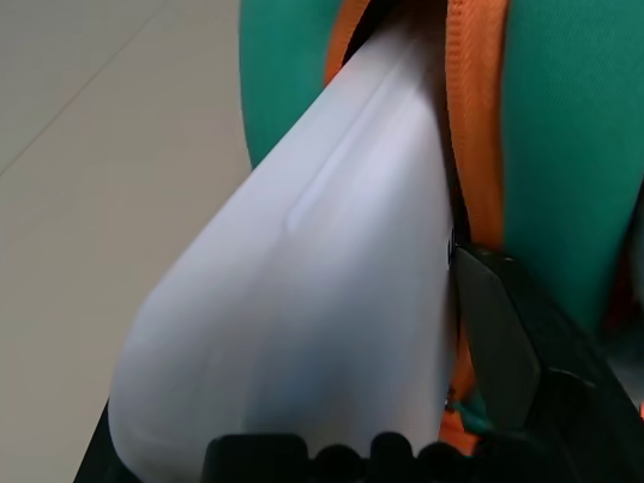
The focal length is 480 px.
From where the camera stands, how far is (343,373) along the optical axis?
0.077 meters

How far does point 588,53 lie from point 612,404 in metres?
0.065

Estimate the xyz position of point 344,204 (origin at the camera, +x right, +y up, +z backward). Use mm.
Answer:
(4, 7, -86)

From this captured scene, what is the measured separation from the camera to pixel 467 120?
105 mm

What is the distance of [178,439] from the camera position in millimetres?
65

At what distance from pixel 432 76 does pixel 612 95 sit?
0.129 ft

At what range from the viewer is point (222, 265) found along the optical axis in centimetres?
7.5

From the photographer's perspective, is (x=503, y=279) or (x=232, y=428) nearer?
(x=232, y=428)

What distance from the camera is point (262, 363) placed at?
0.222 ft

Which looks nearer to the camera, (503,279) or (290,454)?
(290,454)

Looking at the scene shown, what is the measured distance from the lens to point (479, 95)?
104mm

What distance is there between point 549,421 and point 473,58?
0.239ft

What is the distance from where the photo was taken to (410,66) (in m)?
0.115

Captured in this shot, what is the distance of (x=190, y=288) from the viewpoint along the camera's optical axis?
0.239 ft

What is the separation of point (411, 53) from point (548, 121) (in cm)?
3.8

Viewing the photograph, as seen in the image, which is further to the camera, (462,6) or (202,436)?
(462,6)

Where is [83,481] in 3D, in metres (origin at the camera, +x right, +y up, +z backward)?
(-0.036, -0.036, -0.069)

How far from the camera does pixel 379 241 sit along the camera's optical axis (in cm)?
8.9

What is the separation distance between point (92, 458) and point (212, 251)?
0.123 feet

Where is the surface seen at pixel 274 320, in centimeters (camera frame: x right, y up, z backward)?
(-0.7, -1.2, -7.0)
